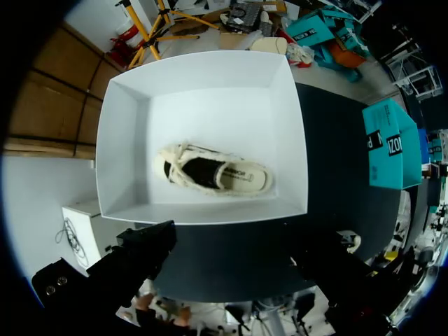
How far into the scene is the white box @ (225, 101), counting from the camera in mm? ~339 mm
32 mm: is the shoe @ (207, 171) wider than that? yes
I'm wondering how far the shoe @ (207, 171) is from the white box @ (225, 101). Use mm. ~189 mm
